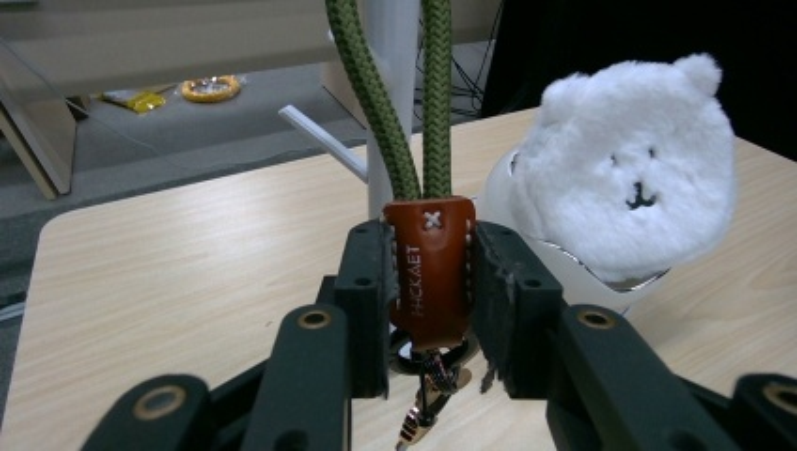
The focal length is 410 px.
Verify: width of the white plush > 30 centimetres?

Nope

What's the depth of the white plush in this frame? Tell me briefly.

Roughly 24.0 centimetres.

